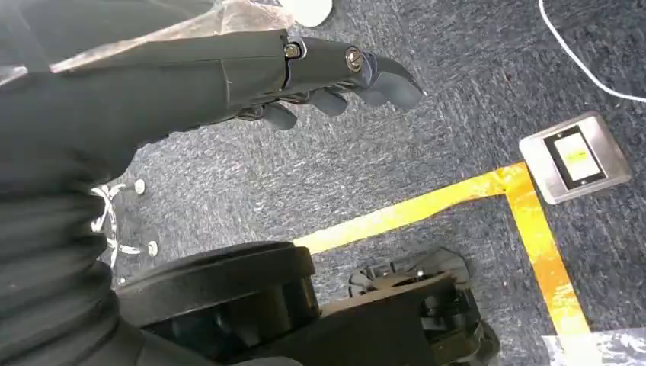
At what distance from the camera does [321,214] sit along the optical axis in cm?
71.4

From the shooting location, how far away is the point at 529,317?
517 millimetres

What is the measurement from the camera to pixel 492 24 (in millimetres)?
572

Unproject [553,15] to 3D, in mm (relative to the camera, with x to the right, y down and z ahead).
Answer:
(370, -279, 532)

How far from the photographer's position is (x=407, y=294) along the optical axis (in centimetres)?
20.1

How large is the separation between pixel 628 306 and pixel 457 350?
437mm

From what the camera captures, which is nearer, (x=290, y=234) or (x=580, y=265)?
(x=580, y=265)

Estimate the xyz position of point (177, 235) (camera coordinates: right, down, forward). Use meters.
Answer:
(-0.438, 0.147, 0.938)

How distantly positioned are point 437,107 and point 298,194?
1.140ft

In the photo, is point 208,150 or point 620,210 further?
point 208,150

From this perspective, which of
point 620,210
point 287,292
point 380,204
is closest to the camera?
point 287,292

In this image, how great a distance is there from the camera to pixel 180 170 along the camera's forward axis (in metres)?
0.95

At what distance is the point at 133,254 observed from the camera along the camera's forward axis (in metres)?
0.95

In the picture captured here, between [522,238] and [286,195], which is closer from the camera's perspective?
[522,238]

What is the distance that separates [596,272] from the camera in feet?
1.58

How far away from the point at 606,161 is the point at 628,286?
183 millimetres

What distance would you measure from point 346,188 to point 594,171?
41.6 cm

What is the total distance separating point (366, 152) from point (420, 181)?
0.13 m

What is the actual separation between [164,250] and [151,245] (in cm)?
6.1

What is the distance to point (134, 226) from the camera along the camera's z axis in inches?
40.86

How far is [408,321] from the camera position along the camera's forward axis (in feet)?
0.64

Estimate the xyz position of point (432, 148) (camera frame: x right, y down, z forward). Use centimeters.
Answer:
(19.2, -6.8, 60.8)

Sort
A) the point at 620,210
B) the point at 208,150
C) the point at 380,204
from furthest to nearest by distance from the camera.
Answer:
1. the point at 208,150
2. the point at 380,204
3. the point at 620,210
